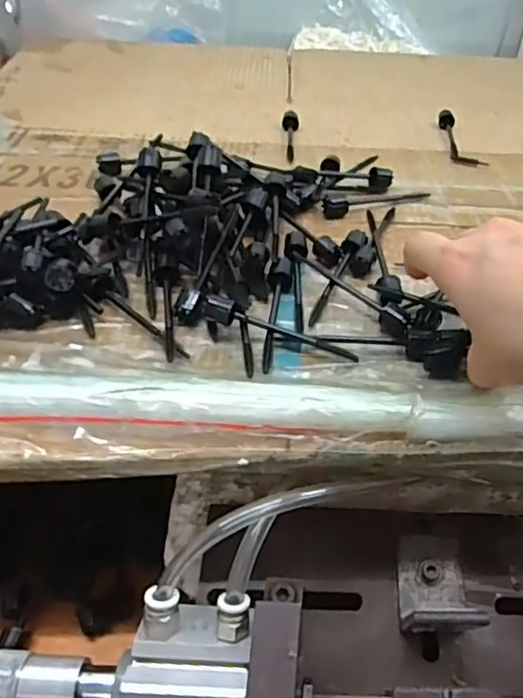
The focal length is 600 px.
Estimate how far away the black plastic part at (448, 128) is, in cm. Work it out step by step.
Opposite edges: (440, 110), (479, 166)
Actual size ≈ 6.2 cm
Size in pixels = √((479 - 440)² + (166 - 110)²) = 68 px
Distance from the camera = focal length × actual size / size in pixels = 600 × 6.2 / 68 = 54.7 cm
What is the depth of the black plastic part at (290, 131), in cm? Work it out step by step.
Opposite edges: (289, 110), (289, 163)
Actual size ≈ 4.7 cm
Size in pixels = 163 - 110 = 53 px
Distance from the camera = focal length × actual size / size in pixels = 600 × 4.7 / 53 = 53.2 cm
